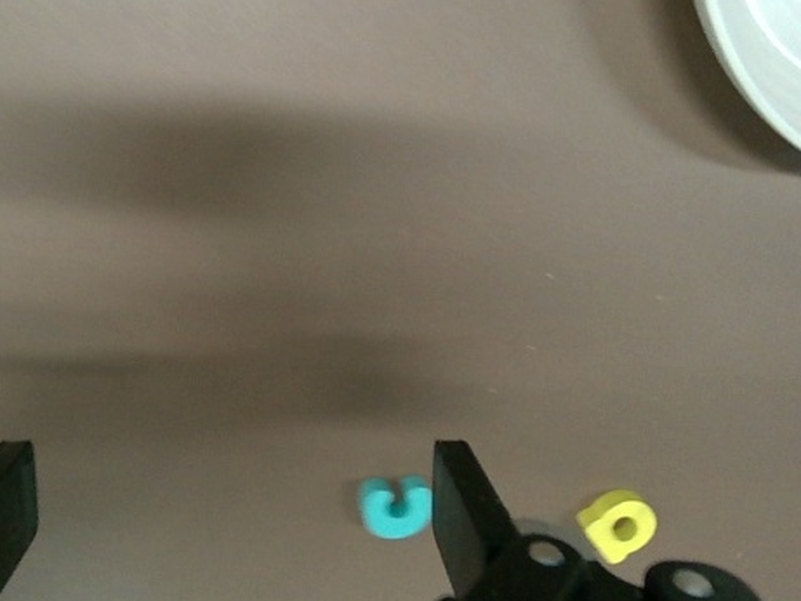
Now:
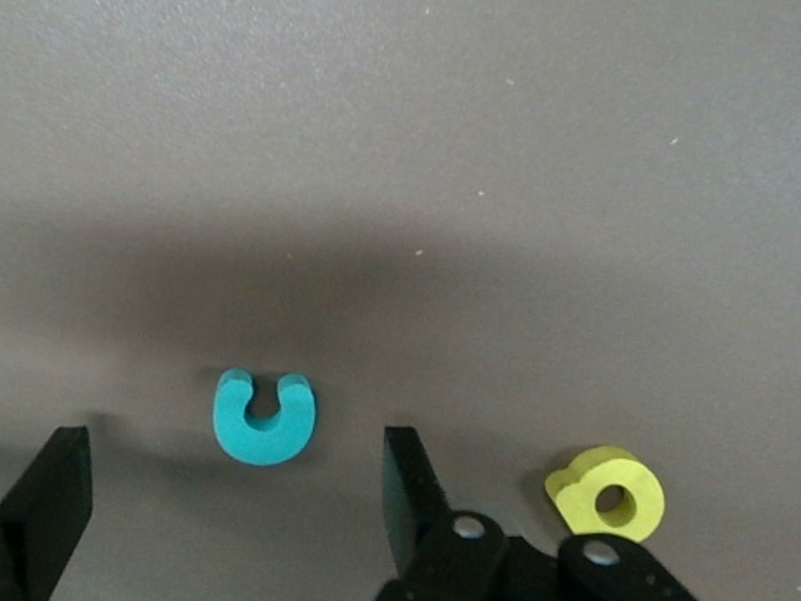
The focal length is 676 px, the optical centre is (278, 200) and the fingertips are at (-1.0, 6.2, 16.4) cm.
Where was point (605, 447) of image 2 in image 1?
[616, 491]
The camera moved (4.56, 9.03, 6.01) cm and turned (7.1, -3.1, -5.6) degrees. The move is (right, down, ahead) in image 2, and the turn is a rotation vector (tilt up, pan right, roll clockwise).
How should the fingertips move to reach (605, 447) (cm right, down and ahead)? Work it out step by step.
Same point in image 1: (616, 491)
Lens distortion: small
Without the rotation = (616, 491) rotated by (-7.1, 3.1, 5.6) degrees = (651, 645)
Parallax in y = 645 − 447 = 198 px
Pixels from centre = 645 − 200 = 445 px
Depth = (focal length × move down − pixels from centre × move ahead) ÷ parallax = (676 × 9.03 − 445 × 6.01) ÷ 198 = (6104.28 − 2674.45) ÷ 198 = 3429.83 ÷ 198 = 17.3 cm
Right of the camera ≈ 8.5 cm
Down from the camera ≈ 6.4 cm
Offset = (right, down, depth) − fingertips = (8.5, 6.4, 17.3) − (-1.0, 6.2, 16.4) = (9.5, 0.2, 0.9) cm
If I closed now, would that point be between the fingertips? no
